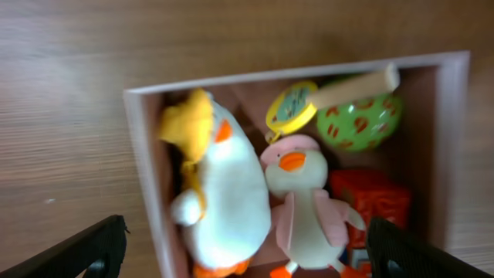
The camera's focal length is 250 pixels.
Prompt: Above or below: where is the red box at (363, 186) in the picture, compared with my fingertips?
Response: above

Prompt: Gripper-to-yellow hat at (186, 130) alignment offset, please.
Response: 42 millimetres to the left, 1 millimetre up

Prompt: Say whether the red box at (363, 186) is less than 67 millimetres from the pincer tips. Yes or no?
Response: no

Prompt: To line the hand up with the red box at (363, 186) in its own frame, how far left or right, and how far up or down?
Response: 89 millimetres to the right, 45 millimetres down

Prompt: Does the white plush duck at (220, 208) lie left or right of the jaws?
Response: left

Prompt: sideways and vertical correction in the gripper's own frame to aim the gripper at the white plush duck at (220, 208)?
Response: 18 millimetres to the left, 46 millimetres down

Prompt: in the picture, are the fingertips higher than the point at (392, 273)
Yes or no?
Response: yes

